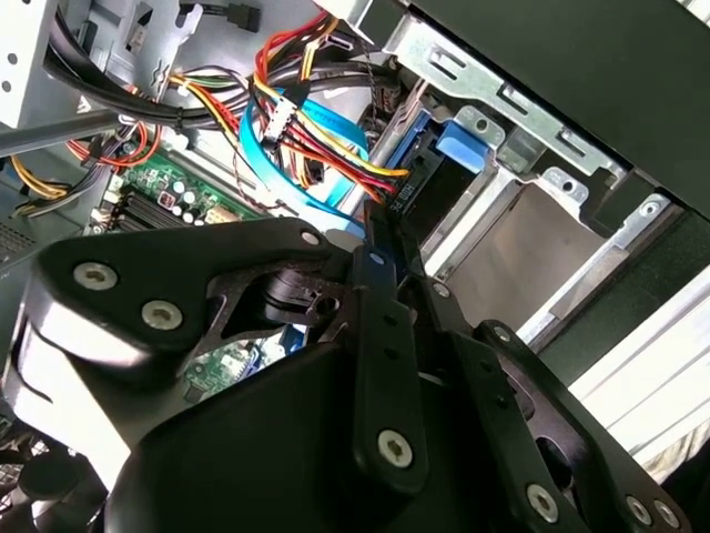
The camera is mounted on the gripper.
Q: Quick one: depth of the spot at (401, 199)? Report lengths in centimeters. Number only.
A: 15.8
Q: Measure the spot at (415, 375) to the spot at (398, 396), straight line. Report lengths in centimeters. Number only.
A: 0.8
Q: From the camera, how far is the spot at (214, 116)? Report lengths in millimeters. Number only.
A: 228
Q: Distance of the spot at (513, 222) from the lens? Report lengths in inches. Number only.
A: 10.8
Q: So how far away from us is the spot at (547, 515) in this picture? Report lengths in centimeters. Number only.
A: 6.5
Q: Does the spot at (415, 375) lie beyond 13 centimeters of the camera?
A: No.
